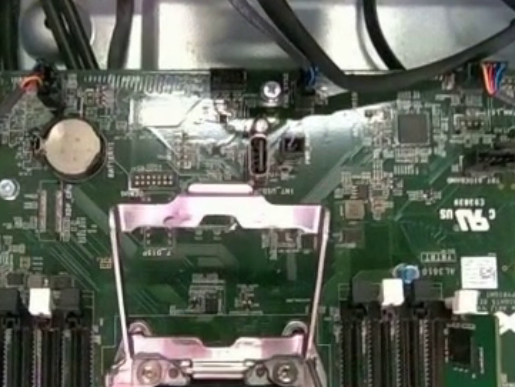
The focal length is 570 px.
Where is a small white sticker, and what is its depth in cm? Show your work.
Pixel: (477, 270)
Endpoints: (461, 272), (497, 272)
Apparent size = 497 - 461 = 36 px
Real size: about 1.3 cm
Distance = focal length * real size / apparent size = 570 * 1.3 / 36 = 20.6 cm
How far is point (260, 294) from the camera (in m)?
0.201
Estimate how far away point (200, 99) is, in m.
0.207
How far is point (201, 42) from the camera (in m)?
0.223
